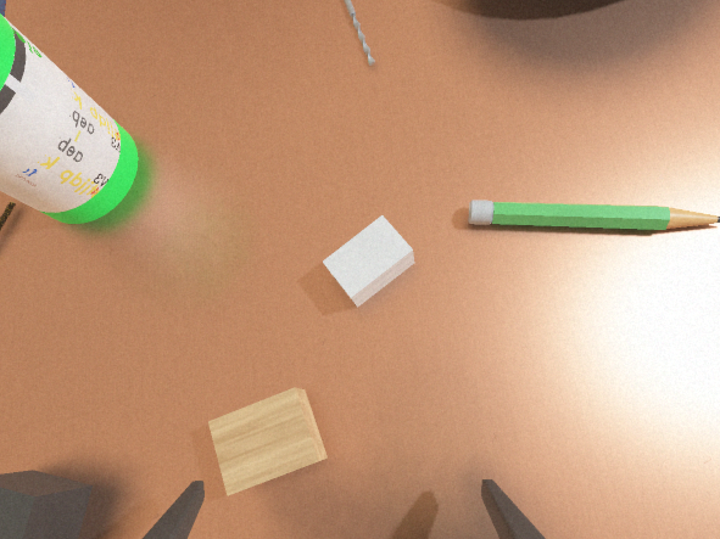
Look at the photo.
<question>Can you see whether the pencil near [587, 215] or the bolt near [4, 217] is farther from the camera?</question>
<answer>the bolt</answer>
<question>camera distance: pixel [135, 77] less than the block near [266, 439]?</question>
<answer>no</answer>
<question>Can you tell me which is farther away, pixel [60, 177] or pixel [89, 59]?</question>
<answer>pixel [89, 59]</answer>
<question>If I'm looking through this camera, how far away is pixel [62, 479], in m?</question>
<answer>0.201m</answer>
